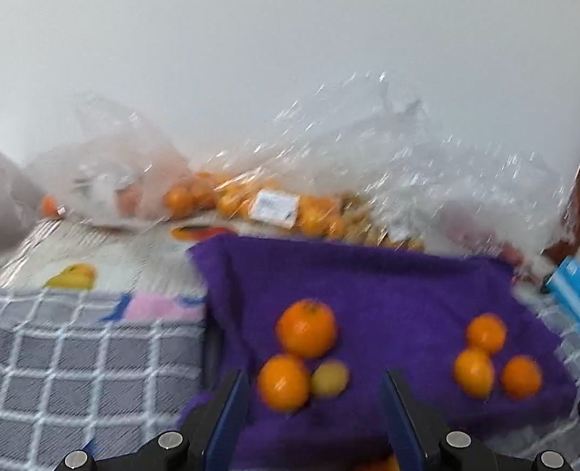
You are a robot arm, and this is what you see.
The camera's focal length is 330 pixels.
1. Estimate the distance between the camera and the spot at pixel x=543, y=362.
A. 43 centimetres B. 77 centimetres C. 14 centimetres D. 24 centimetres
D
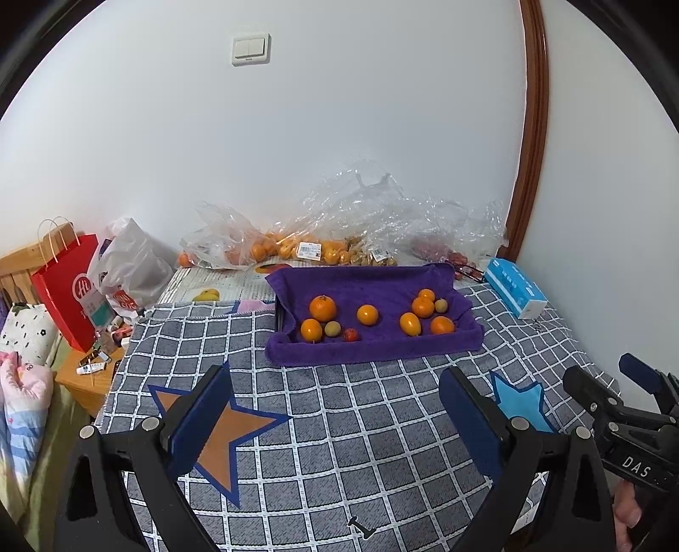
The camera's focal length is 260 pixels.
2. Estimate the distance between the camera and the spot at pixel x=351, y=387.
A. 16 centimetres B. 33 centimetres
B
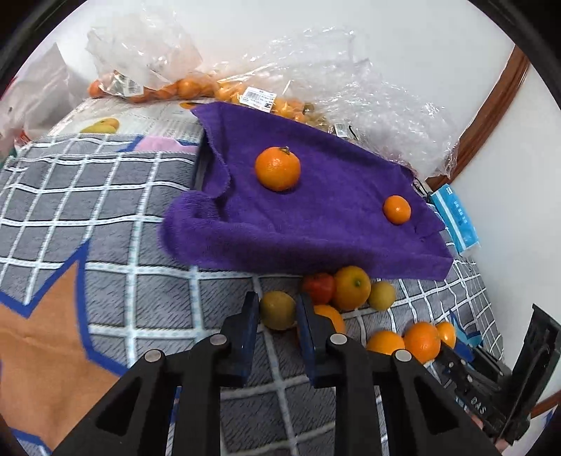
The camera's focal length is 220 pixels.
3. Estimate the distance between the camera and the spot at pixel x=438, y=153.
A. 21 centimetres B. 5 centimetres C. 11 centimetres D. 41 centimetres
D
